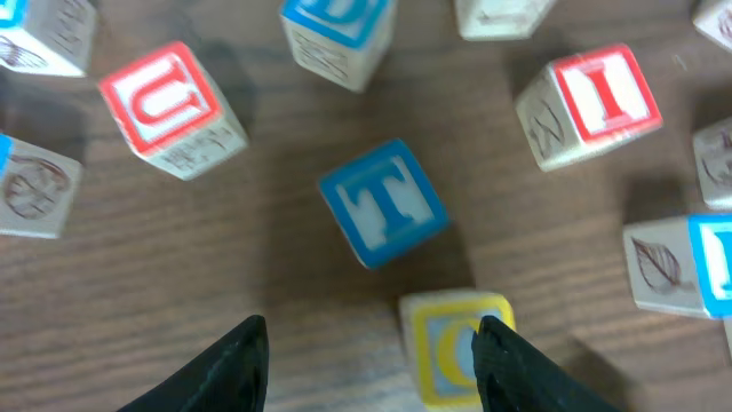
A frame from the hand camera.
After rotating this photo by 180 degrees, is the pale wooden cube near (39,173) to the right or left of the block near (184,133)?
right

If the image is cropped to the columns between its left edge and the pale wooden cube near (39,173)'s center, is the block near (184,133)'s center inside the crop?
no

